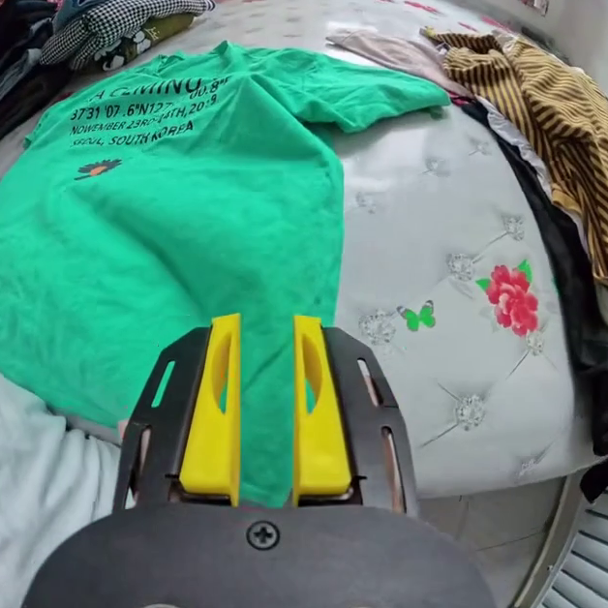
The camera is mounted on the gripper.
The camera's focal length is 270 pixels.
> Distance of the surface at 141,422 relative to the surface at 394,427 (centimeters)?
about 7.4 centimeters
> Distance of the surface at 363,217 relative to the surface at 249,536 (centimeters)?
about 27.6 centimeters
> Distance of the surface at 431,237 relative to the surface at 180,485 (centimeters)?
about 29.4 centimeters
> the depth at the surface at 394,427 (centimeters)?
about 7.3 centimeters
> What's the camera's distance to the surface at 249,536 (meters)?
about 0.040 meters
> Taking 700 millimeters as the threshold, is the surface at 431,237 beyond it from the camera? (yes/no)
no
